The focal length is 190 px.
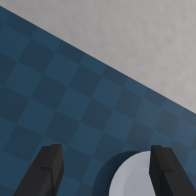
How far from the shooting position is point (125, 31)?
1140 mm

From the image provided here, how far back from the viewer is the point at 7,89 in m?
0.323

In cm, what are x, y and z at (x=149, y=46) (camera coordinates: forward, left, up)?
(116.9, -31.8, 31.7)

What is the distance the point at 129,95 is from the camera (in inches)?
14.70

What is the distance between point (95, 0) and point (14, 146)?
1.031 metres

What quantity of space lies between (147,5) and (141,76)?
1.506 feet

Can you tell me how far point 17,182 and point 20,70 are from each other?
0.185 m

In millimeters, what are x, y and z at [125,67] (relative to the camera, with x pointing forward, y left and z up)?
(1121, -166, 179)

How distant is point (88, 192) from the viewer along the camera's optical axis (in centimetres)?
33.9

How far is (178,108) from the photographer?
0.397 meters

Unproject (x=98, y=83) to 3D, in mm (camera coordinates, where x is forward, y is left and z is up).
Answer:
(361, -2, 27)

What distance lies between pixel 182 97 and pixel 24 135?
1.101 metres

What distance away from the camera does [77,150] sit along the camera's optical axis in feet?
1.120

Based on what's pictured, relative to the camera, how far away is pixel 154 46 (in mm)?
1178

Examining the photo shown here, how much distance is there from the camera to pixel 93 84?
0.358 m

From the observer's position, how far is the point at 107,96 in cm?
36.3

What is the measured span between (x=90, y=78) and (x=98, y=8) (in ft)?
2.942

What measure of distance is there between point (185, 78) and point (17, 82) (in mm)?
1136
